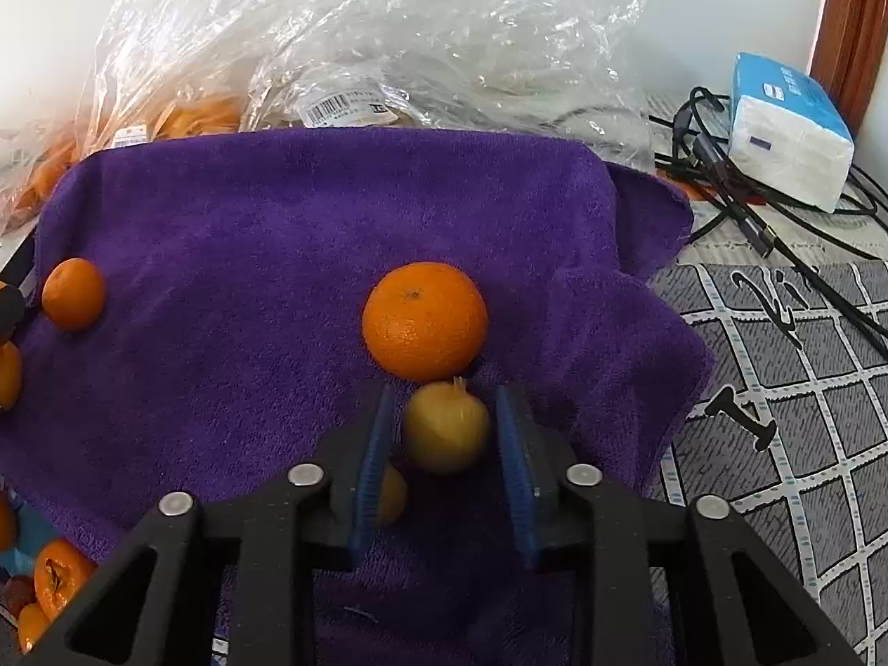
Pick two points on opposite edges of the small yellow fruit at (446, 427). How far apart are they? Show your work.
Real span ≈ 2.7 cm
Endpoints: (440, 381), (452, 473)
Span in the image = √((452 - 440)² + (473 - 381)²) = 93 px
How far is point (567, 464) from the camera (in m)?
0.082
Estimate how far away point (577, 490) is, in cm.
7.2
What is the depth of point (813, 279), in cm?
16.8
